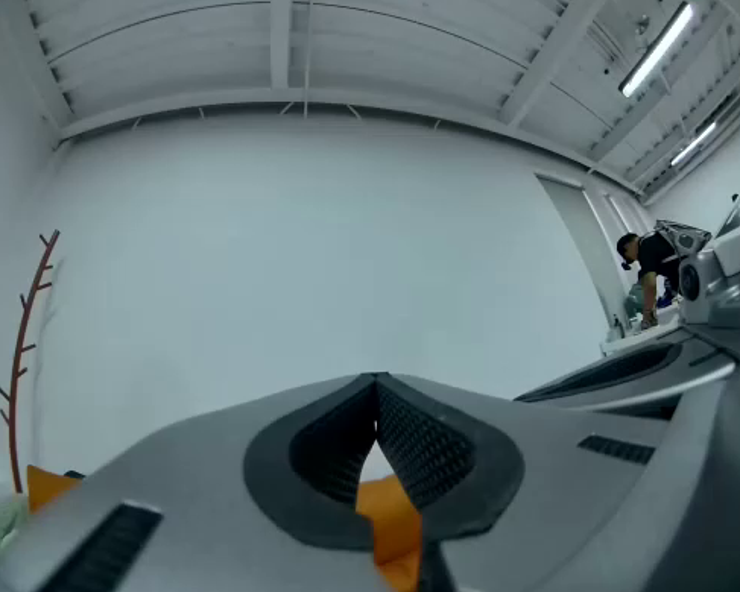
- Guess how far point <487, 78> is from the lens. (Unit: centimetres) Digits only.
= 118.2
- Depth order question: does point <300, 123> come after point <339, 316> going away from the camera?
= yes
- Which sits in front relative to the camera, point <406, 202> or point <222, 384>?
= point <222, 384>
